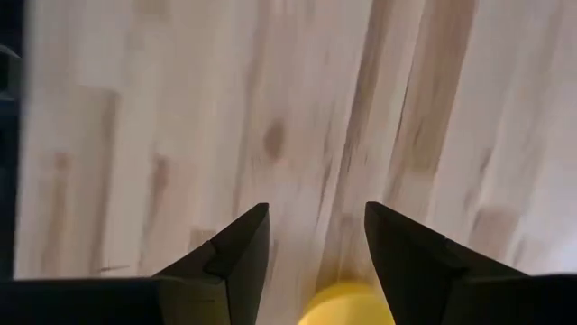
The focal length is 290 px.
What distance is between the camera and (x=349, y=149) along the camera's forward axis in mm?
270

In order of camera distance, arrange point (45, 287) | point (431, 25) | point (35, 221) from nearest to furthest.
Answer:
point (45, 287)
point (431, 25)
point (35, 221)

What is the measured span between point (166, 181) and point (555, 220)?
0.365 metres

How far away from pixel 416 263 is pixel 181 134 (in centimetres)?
25.5

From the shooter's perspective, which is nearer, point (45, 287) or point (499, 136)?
point (45, 287)

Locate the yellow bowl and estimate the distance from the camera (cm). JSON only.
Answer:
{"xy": [347, 302], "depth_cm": 24.3}

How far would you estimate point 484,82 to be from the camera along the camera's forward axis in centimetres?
25.5

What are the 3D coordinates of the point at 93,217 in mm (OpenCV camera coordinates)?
(-204, 54, 297)

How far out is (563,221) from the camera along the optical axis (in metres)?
0.263

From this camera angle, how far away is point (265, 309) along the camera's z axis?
0.294 metres

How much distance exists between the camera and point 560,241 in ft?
0.869

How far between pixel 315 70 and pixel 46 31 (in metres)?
0.261

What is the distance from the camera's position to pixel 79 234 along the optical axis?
0.985 ft

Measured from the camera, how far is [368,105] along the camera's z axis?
264 mm

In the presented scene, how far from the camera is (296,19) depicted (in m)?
0.261

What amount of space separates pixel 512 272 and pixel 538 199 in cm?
27.1

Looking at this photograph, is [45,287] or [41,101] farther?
[41,101]

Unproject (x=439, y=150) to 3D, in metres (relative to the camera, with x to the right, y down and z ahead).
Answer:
(0.133, -0.013, 0.264)
